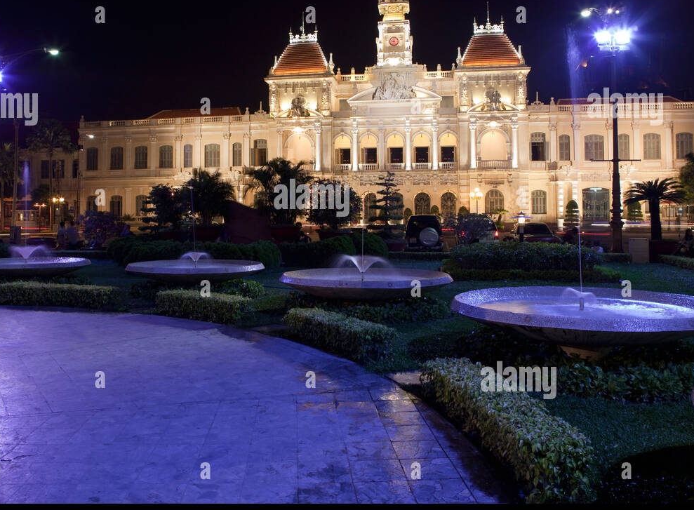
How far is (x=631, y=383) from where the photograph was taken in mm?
5404

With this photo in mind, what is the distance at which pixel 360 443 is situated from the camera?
439 cm

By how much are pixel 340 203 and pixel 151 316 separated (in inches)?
584

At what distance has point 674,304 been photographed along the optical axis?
7043 millimetres

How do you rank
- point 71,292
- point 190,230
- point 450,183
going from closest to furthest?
point 71,292, point 190,230, point 450,183

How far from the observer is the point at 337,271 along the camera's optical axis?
11.1m

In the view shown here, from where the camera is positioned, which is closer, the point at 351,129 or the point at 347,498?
the point at 347,498

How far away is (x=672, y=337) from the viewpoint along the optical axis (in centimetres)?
547

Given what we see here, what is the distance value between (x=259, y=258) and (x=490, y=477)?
39.9ft

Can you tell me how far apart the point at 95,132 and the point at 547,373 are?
191ft

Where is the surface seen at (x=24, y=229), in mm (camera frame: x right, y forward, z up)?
(-25956, 47840, 2018)

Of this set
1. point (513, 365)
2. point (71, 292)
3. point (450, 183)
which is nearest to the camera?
point (513, 365)

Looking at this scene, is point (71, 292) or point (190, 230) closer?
point (71, 292)

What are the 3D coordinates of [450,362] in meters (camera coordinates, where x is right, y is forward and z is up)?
(0.93, 5.64, -0.97)

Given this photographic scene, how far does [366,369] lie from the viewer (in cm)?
660

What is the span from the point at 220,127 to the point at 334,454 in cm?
5269

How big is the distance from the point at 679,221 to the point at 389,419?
142 ft

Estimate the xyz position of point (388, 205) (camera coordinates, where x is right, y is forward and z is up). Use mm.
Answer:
(1917, 28684, 2335)

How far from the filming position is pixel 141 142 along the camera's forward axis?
184ft

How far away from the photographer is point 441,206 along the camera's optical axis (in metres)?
49.8

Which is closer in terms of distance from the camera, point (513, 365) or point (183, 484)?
point (183, 484)

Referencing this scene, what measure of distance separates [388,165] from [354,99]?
619cm
